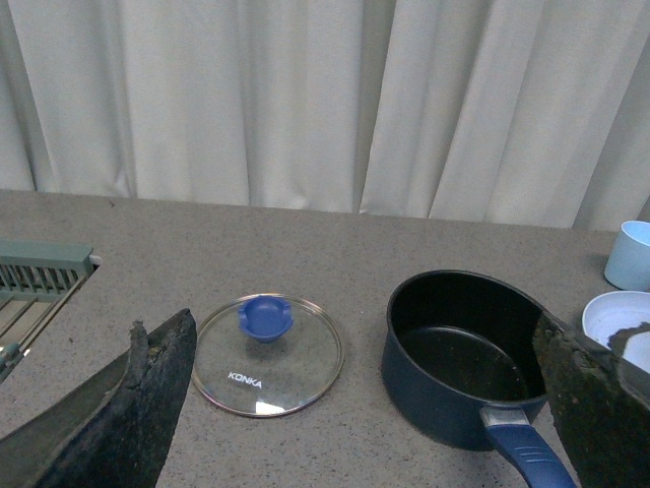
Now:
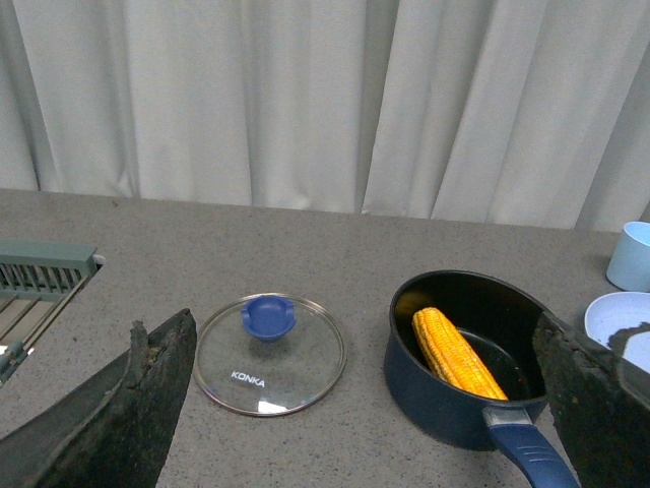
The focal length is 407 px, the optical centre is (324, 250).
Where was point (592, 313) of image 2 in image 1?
[590, 312]
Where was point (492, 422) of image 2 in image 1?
[489, 422]
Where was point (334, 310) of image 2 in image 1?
[332, 310]
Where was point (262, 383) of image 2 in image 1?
[259, 384]
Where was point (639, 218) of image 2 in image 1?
[637, 217]
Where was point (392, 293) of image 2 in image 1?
[390, 293]
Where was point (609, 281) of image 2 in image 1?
[607, 280]
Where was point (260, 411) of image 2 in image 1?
[257, 412]
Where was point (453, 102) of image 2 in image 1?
[451, 101]
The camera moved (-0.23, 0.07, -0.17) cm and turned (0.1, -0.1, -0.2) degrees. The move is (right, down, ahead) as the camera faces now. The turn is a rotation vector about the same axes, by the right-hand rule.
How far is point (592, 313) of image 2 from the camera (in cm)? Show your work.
Same point in image 1: (590, 312)
Lens distortion: small
Without the rotation = (590, 312) rotated by (-0.1, 0.1, 0.2) degrees = (591, 314)
Parallax in x = 591 - 592 = -1 px, too small to triangulate
Estimated depth ≈ 50.7 cm
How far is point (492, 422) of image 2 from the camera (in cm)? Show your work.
Same point in image 1: (489, 422)
Lens distortion: small
Without the rotation = (489, 422) rotated by (-0.1, 0.1, 0.2) degrees = (489, 424)
Parallax in x = 489 - 492 = -3 px, too small to triangulate
Estimated depth ≈ 31.4 cm
